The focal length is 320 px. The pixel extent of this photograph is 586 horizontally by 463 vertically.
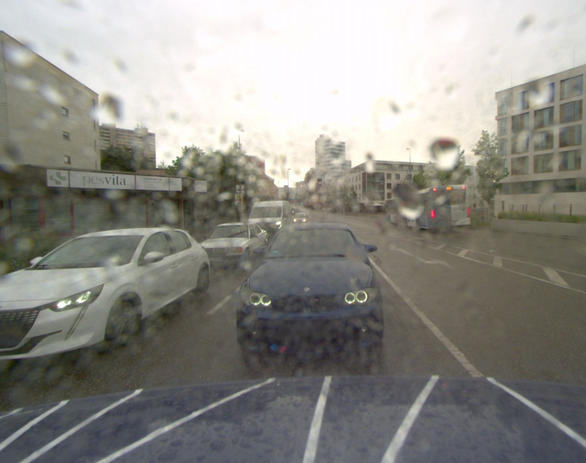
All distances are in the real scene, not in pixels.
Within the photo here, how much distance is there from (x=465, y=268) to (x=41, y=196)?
19.3 m

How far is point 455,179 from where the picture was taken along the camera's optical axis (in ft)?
93.5

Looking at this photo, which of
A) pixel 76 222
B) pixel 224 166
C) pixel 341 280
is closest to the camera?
pixel 341 280

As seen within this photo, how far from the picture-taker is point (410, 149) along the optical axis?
4150 cm

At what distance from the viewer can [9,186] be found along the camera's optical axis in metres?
15.7

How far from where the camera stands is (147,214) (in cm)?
2085

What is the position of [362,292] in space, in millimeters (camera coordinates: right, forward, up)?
(830, 3629, -703)

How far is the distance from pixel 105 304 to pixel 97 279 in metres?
0.64

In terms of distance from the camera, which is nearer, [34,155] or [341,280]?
[341,280]

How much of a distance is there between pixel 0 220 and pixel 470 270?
24.4 meters

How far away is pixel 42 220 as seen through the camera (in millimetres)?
17114

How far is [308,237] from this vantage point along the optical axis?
16.6 feet

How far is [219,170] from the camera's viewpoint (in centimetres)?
4514

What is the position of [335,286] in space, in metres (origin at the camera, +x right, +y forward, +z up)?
(0.52, 3.70, -0.64)

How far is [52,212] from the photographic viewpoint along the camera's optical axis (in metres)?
17.6

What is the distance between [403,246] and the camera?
1421 centimetres

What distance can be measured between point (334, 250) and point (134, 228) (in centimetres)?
1803

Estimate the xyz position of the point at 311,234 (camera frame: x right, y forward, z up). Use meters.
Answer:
(0.35, 5.25, -0.05)

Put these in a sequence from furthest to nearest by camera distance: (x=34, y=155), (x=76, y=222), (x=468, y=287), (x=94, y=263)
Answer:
1. (x=34, y=155)
2. (x=76, y=222)
3. (x=468, y=287)
4. (x=94, y=263)

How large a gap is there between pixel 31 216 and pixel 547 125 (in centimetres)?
5630

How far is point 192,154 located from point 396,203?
31.1m

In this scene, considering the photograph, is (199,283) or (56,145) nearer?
(199,283)

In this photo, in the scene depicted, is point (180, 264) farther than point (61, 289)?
Yes
